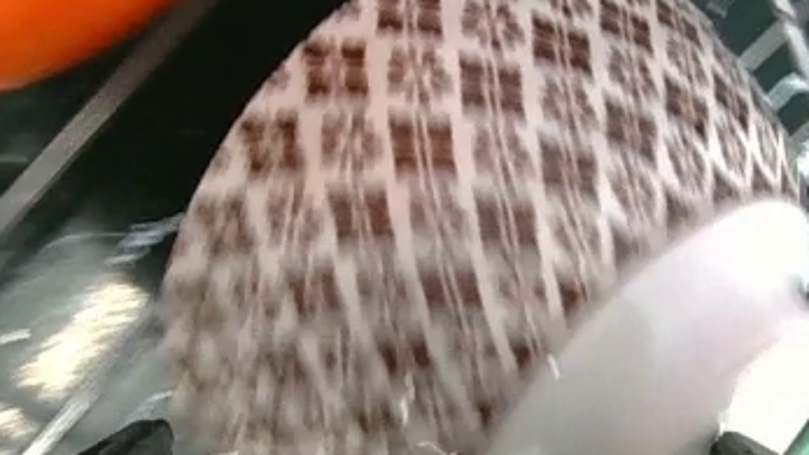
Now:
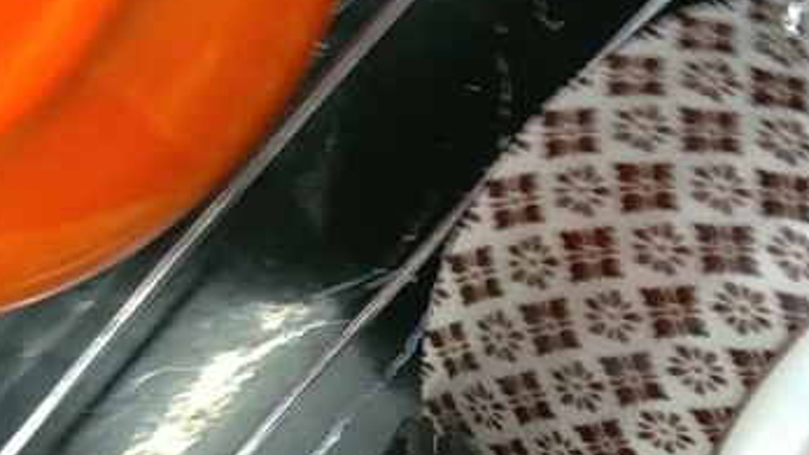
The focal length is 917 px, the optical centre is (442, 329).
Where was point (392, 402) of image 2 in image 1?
hidden
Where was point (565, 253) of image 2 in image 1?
moved
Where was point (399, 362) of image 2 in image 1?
hidden
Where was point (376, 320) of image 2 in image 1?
hidden
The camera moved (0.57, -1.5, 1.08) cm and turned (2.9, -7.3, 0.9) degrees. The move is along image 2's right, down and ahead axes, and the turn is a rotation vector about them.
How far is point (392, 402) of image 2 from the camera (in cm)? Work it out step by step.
Same point in image 1: hidden, so can't triangulate
Depth ≈ 18.7 cm
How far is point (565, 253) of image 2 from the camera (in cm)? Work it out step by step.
Same point in image 1: it moved, so can't triangulate
Depth ≈ 12.1 cm
